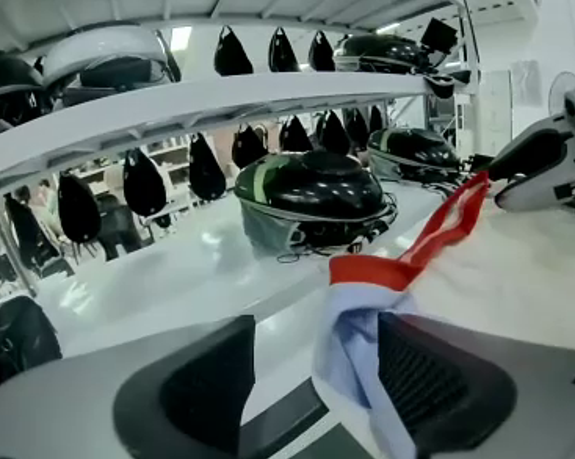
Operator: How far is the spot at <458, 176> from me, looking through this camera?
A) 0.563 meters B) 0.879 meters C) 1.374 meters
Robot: B) 0.879 meters
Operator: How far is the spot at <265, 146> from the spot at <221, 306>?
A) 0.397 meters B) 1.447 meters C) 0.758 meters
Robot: C) 0.758 meters
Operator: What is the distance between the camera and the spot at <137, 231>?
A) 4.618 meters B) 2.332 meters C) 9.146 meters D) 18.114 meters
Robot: B) 2.332 meters
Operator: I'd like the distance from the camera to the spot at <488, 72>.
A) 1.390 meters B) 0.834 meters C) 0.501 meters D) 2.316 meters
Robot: D) 2.316 meters
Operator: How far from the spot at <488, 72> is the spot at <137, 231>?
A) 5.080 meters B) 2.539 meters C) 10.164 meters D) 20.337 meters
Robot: A) 5.080 meters
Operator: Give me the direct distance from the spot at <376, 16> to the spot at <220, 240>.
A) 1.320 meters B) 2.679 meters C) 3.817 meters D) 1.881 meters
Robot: A) 1.320 meters
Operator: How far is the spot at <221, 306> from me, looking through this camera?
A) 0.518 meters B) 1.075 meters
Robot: A) 0.518 meters
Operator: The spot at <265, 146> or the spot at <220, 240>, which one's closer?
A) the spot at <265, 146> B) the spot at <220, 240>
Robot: B) the spot at <220, 240>
